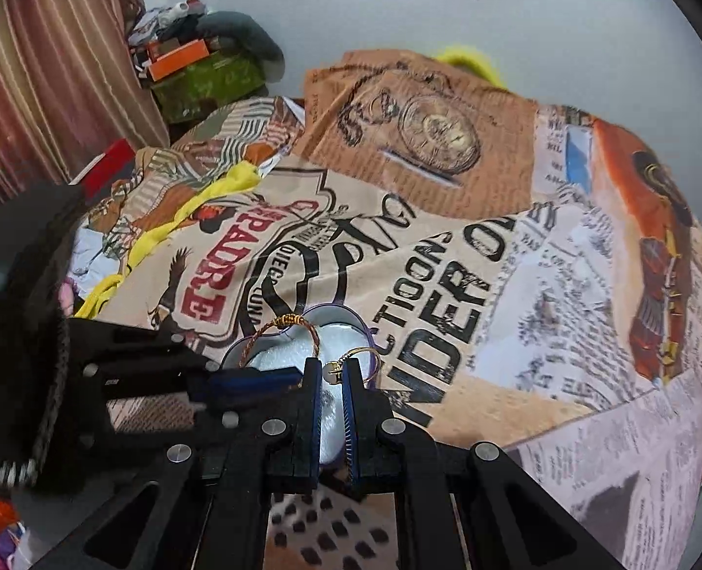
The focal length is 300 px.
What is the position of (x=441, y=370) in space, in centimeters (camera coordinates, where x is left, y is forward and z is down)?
(-6.1, 19.1, 5.7)

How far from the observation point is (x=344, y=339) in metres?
0.191

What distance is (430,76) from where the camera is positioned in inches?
15.62

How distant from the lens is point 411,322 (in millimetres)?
209

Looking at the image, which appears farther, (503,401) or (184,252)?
(184,252)

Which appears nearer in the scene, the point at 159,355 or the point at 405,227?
the point at 159,355

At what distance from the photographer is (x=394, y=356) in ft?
0.661

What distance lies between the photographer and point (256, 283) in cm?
24.0

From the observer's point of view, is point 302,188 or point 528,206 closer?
point 528,206

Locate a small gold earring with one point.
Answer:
[336,371]

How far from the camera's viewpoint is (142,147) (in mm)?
1245

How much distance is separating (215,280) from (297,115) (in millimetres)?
690

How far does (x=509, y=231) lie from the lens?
238 mm

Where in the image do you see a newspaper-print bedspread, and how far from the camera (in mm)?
(555, 313), 188 mm

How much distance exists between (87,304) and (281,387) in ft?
1.783

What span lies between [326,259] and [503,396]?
0.170m

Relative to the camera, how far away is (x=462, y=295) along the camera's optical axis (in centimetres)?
22.0

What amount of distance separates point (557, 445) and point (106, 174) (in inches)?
50.45

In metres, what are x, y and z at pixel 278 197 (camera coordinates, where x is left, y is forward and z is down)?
(0.099, 0.400, -0.123)
